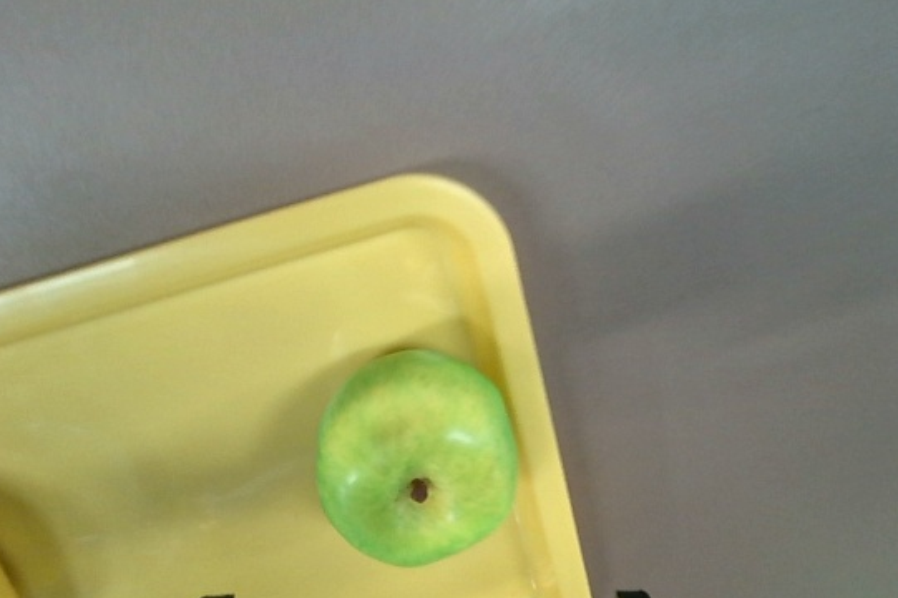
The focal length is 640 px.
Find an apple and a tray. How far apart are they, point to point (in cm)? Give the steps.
Apple: at (417, 457), depth ≈ 22.5 cm
Tray: at (183, 351), depth ≈ 26.4 cm
Gap across the image ≈ 10.7 cm
Depth gap = 26.4 - 22.5 = 3.9 cm
Total distance = sqrt(gap across the image^2 + depth gap^2) = sqrt(10.7^2 + 3.9^2) = 11.4 cm
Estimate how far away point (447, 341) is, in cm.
27.6
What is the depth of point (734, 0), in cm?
23.9
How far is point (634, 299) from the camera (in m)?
0.28
